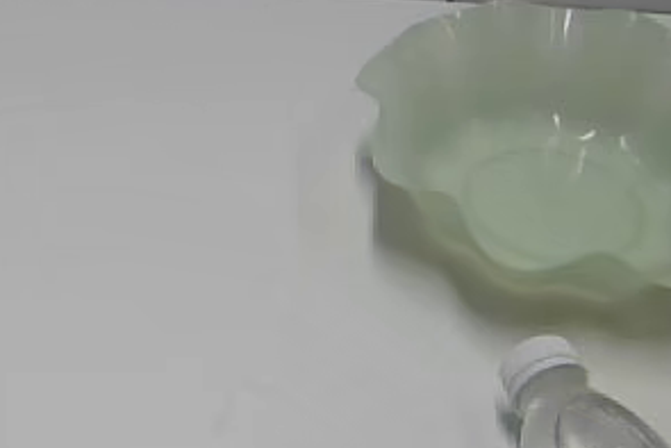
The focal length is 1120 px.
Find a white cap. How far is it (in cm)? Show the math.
Location: (535, 353)
Edges: (502, 380), (569, 343)
Size in the image = sqrt((569 - 502)^2 + (380 - 343)^2) = 77 px
Physical size: about 3.1 cm
Distance from the camera = focal length * physical size / size in the image = 1120 * 3.1 / 77 = 45.1 cm
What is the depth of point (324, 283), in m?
0.517
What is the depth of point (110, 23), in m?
0.655
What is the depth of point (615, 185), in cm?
57.4
